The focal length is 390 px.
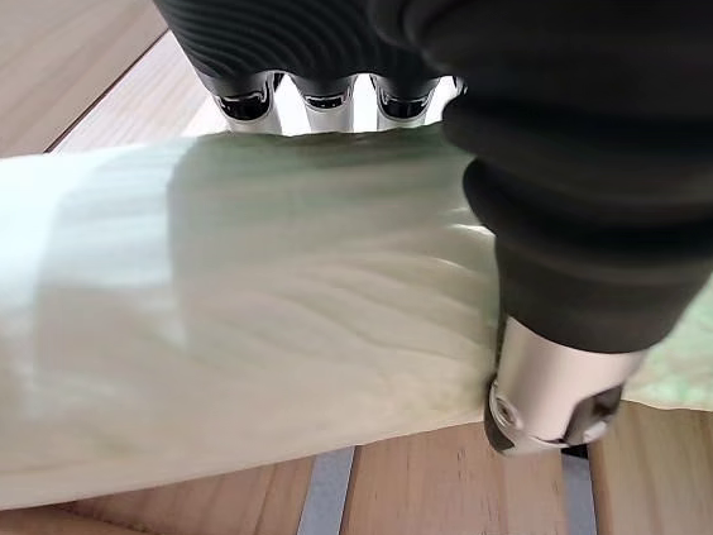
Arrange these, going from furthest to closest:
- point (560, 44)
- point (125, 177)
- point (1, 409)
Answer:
point (125, 177), point (1, 409), point (560, 44)

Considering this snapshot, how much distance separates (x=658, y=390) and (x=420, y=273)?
9.1 cm

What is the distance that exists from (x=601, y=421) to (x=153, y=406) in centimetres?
10.2

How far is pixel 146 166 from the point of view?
0.381 feet

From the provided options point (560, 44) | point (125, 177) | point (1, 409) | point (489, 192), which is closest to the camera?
point (560, 44)

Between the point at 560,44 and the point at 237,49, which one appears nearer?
the point at 560,44

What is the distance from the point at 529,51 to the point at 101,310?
101 millimetres

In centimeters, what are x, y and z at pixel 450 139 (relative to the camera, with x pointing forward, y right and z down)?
(6.8, 1.6, -2.1)

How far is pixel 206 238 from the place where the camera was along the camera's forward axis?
0.10m

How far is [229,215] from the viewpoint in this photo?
0.11 m

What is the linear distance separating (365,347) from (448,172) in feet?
0.18

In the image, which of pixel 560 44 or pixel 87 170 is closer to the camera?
pixel 560 44

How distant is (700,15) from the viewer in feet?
0.13

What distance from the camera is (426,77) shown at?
9.9cm

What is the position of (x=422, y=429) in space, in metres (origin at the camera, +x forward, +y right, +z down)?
(0.106, 0.018, 0.045)

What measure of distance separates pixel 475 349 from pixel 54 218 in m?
0.12

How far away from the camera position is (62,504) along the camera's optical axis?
0.337 feet

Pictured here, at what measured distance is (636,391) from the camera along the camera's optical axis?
4.87 inches

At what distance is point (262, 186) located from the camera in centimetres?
11.2

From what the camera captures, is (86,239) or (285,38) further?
(86,239)

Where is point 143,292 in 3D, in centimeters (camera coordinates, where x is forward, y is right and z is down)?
(9.6, -5.1, 0.6)

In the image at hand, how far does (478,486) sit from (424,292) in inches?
3.20

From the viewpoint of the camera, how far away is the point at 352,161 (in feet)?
0.39
